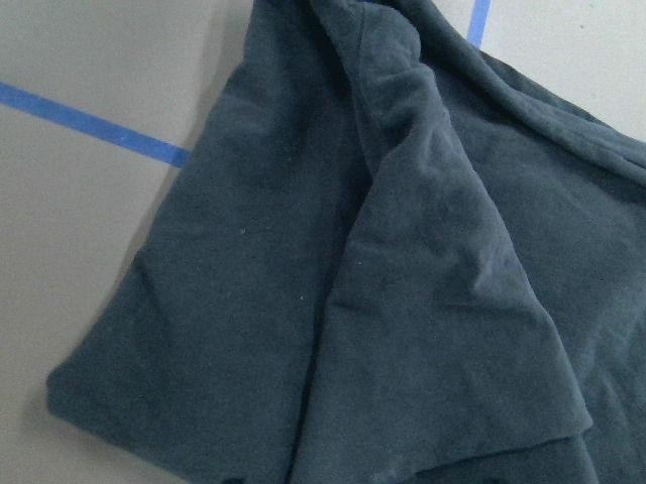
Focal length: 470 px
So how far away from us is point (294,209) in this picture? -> 21.9 cm
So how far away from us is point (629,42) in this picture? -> 32.5 cm
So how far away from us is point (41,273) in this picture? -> 20.1 cm
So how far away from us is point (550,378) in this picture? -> 21.2 cm
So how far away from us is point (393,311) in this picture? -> 20.9 cm
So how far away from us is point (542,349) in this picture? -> 21.4 cm
